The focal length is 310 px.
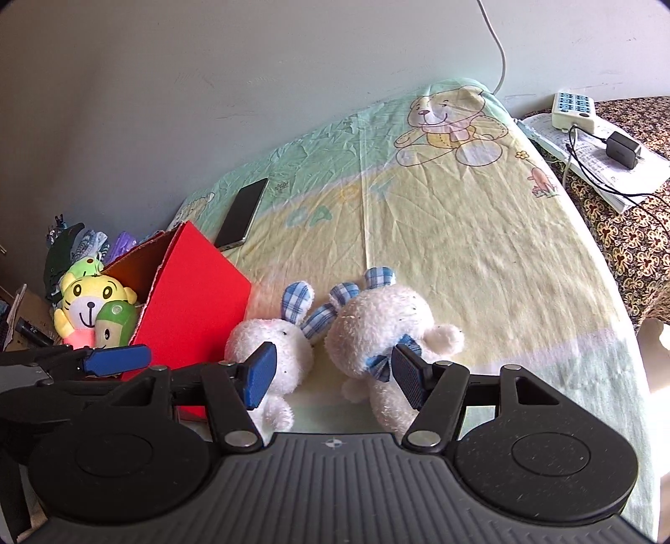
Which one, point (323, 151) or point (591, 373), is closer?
point (591, 373)

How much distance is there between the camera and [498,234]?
0.277m

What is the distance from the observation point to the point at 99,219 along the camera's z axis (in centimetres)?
86.4

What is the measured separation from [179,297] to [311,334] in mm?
139

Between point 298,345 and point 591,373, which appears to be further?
point 298,345

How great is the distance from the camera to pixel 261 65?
523mm

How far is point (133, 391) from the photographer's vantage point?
0.223 feet

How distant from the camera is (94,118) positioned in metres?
0.573

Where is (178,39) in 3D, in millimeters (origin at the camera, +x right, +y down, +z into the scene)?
(-329, -488, 454)

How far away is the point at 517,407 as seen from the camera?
0.060 m

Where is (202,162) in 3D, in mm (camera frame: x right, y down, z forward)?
(-336, -278, 709)

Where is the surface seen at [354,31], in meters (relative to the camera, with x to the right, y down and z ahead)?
(0.037, -0.457, 0.464)

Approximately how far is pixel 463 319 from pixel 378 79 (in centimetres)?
52.1

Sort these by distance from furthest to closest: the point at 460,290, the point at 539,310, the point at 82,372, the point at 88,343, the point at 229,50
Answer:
1. the point at 229,50
2. the point at 88,343
3. the point at 460,290
4. the point at 539,310
5. the point at 82,372

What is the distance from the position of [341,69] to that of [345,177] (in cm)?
27.0

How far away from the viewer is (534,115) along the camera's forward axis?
1.628 ft

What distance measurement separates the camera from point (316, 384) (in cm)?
27.4

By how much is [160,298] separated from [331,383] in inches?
7.08

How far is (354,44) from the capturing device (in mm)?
485

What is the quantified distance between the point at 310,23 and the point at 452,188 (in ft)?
1.413

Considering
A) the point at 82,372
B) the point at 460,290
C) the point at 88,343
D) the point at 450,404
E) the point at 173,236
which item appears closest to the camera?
the point at 450,404

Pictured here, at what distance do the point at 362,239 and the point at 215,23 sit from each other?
0.535 metres

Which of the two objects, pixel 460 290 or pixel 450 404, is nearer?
pixel 450 404
